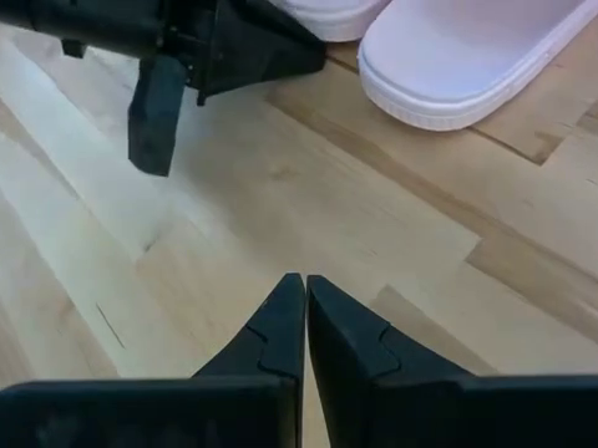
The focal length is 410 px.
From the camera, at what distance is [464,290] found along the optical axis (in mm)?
183

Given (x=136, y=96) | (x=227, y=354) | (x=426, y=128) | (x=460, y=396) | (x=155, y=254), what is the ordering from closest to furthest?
(x=460, y=396) → (x=227, y=354) → (x=136, y=96) → (x=426, y=128) → (x=155, y=254)

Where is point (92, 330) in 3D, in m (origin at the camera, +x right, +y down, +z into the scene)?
(-0.124, 0.064, 0.235)

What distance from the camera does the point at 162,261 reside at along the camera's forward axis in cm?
23.7

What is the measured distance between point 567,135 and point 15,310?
13.25 inches

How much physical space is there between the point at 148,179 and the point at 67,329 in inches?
4.19

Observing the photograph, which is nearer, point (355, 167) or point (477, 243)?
point (477, 243)

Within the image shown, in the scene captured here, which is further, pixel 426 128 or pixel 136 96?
pixel 426 128

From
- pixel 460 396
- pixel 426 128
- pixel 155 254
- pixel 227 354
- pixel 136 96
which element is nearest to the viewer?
pixel 460 396

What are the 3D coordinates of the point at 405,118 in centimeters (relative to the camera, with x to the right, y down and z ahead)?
(5.2, -5.1, 20.0)

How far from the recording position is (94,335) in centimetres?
23.3

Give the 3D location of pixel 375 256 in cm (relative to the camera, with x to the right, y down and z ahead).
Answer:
(3.7, 1.6, 20.0)

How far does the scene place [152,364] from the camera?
0.705 feet

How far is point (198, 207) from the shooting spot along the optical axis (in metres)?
0.243

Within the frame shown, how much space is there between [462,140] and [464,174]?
1.9cm

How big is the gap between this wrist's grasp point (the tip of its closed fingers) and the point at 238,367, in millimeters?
52

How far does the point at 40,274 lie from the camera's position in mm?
264

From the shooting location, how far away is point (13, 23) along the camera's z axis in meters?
0.193

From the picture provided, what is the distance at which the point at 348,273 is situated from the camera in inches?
7.92

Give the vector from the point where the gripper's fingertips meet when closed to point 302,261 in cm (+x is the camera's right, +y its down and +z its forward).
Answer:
(-0.3, 0.1, 10.1)

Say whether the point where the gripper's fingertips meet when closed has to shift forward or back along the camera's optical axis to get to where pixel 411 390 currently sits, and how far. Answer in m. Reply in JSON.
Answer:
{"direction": "back", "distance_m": 0.058}

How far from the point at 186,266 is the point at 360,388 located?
18.1 cm

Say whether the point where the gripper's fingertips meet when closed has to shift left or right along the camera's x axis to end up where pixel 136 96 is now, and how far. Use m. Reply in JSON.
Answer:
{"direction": "left", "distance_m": 0.077}

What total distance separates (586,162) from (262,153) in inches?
6.34

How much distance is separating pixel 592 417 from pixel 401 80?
182 mm

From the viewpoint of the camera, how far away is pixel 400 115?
0.200 metres
